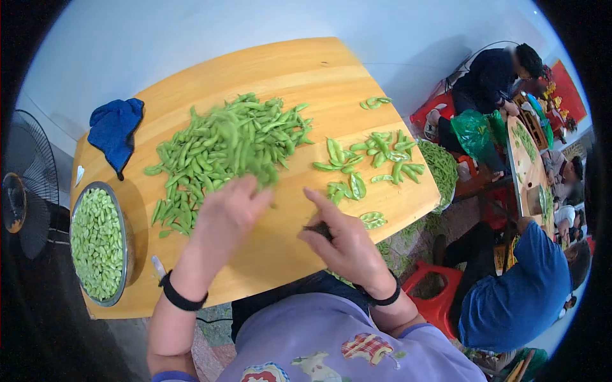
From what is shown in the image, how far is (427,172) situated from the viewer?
1.240 feet

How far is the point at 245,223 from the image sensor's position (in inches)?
7.79

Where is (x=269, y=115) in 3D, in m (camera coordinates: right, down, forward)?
(-0.061, -0.139, 0.343)

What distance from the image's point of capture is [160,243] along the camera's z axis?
28.5 cm

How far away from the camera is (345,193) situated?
0.33 m

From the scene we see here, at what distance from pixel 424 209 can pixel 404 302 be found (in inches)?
7.86

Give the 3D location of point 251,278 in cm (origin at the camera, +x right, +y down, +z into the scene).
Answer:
(-8.4, 14.6, 29.4)

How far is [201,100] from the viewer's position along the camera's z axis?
0.38m

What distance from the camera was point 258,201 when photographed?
0.22 metres

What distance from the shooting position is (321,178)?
0.35 m

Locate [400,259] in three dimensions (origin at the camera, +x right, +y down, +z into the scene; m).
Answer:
(0.606, 0.424, 1.044)

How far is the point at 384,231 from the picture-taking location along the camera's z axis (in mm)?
340

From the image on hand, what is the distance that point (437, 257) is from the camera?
3.521 ft

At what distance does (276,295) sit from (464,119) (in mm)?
1255

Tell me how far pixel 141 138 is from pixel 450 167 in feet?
4.43

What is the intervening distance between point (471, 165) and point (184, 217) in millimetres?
1944

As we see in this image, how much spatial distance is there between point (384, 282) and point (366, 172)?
213 millimetres
